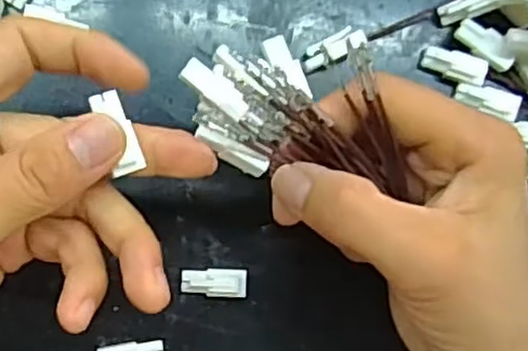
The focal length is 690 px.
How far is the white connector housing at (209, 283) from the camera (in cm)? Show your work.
Opposite edges: (180, 282), (247, 285)
True size ≈ 2.6 cm
Size in pixels = √((247 - 180)² + (285 - 282)²) = 67 px
Distance from the camera = focal length × true size / size in pixels = 690 × 2.6 / 67 = 26.8 cm
